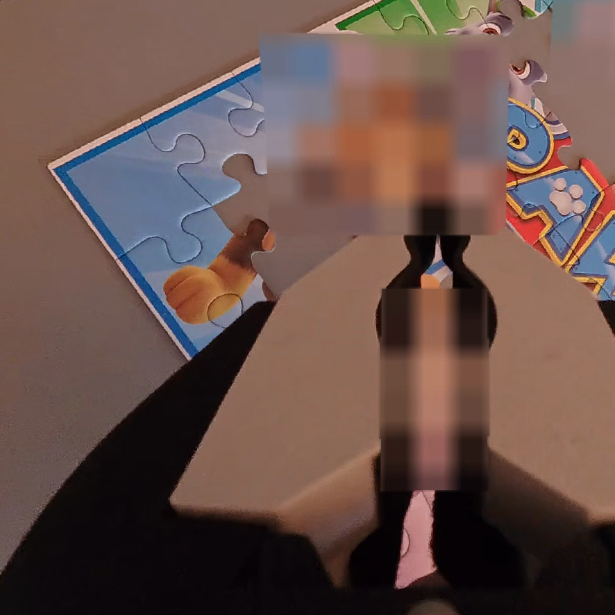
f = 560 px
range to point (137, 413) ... 0.08 m
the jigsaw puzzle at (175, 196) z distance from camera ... 0.20 m
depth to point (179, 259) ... 0.20 m
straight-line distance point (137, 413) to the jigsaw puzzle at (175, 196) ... 0.13 m
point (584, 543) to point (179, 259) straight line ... 0.16 m
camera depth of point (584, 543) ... 0.06 m
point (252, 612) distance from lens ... 0.06 m
